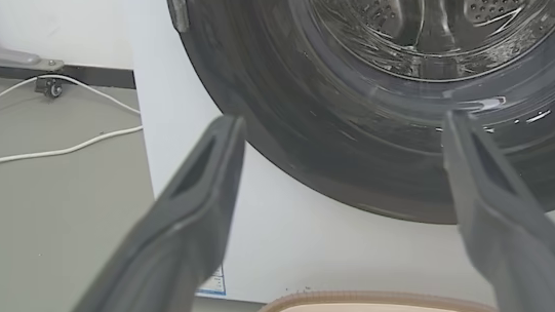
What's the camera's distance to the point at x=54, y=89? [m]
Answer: 1.263 meters
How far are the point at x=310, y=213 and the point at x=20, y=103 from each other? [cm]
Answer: 93.0 centimeters
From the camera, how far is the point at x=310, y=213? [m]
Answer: 0.591 meters
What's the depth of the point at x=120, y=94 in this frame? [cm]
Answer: 126.8 centimeters
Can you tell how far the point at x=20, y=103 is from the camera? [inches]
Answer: 49.1 inches
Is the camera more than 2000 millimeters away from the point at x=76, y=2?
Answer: nope
